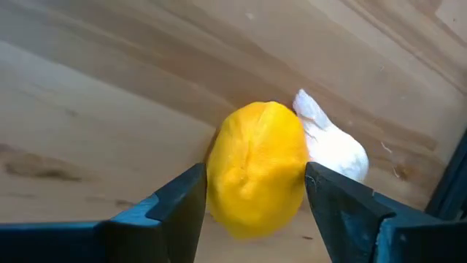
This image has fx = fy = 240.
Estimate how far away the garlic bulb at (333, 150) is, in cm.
12.9
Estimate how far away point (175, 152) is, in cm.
13.2
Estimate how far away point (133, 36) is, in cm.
11.5
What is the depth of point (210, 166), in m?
0.116
